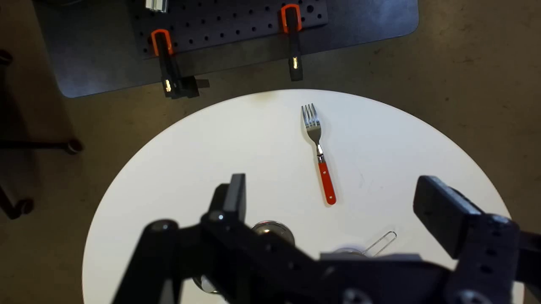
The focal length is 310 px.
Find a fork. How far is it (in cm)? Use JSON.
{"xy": [312, 125], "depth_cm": 55.3}
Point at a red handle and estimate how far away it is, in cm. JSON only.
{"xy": [323, 171], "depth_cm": 57.0}
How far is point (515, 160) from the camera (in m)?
1.311
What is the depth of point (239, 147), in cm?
58.5
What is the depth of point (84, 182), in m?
1.471
